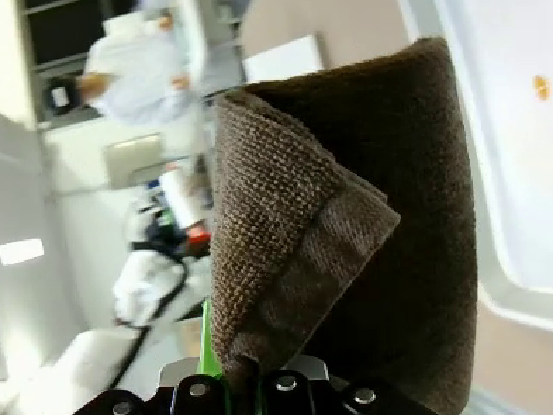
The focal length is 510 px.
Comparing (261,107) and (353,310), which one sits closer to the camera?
(261,107)

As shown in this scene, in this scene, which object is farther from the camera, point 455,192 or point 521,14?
point 521,14

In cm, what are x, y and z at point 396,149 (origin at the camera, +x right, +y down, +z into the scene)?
(2.9, -1.4, 12.2)

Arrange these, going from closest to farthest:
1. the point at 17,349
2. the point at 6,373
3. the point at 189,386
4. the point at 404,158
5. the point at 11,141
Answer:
the point at 189,386, the point at 404,158, the point at 6,373, the point at 17,349, the point at 11,141

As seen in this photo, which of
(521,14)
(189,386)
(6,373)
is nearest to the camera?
(189,386)

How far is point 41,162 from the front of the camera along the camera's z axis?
5.18 meters

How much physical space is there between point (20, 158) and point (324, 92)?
5.43m

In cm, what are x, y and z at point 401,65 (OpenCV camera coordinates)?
(3.1, -3.4, 11.9)

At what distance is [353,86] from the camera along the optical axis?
0.385 ft

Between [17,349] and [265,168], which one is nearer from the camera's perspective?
[265,168]

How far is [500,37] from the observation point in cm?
32.8

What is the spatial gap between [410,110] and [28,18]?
6.07 m

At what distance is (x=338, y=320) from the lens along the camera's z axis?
0.13 metres

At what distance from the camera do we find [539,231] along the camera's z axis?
0.34 meters

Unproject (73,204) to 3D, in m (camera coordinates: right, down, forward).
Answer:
(-2.178, -0.014, 5.252)

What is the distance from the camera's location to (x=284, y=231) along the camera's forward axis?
0.11 metres

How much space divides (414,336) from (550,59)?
24.0 centimetres

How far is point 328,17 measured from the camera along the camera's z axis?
2.029 feet

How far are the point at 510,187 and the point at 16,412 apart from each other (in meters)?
3.70

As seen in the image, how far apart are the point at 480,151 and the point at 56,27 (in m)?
5.81

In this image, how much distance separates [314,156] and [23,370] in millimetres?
4103

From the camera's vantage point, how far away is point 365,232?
0.11 metres

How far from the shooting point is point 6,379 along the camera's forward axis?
3164 millimetres
